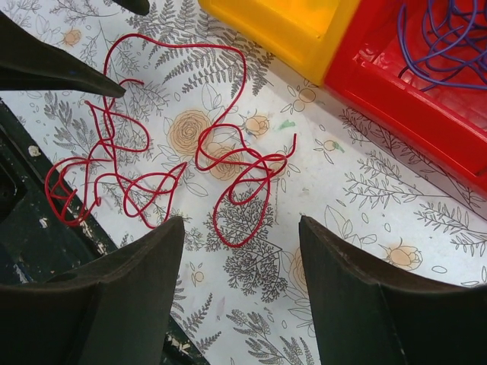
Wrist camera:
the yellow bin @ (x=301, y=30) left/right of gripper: Right.
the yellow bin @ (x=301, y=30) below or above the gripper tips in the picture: Above.
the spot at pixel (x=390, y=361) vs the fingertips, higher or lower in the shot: Lower.
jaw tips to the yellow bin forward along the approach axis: 12 centimeters.
